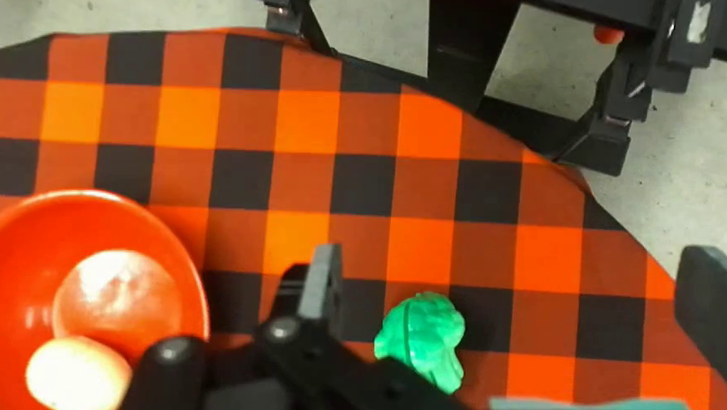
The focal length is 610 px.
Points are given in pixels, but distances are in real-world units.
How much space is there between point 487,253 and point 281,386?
29.3cm

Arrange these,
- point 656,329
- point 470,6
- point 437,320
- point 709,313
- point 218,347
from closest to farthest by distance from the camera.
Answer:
point 709,313 < point 437,320 < point 656,329 < point 218,347 < point 470,6

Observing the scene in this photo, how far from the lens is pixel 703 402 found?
368 mm

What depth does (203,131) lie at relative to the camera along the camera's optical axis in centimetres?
41.7

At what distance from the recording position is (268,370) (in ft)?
0.373

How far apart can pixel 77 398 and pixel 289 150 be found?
200mm

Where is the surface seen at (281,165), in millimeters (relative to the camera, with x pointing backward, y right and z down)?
(-410, -54, -26)

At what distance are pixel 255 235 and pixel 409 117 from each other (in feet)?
0.422

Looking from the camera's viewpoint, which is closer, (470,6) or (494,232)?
(494,232)

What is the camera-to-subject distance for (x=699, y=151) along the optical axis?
3.624 feet

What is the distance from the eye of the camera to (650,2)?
283mm

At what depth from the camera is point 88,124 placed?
428mm

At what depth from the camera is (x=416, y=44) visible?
3.764ft

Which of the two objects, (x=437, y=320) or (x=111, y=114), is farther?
(x=111, y=114)

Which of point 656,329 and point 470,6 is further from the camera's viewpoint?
point 470,6

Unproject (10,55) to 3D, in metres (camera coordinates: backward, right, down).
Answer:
(-0.434, -0.244, -0.104)

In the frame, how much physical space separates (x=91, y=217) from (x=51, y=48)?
0.429 feet

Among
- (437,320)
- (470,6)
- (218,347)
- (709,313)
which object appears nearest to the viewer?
(709,313)

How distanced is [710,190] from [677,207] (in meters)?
0.067

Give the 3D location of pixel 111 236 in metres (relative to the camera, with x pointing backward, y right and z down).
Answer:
(-0.407, -0.164, 0.020)

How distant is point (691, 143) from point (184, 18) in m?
0.998

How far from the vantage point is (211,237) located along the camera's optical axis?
0.414 meters

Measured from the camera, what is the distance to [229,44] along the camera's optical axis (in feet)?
1.366
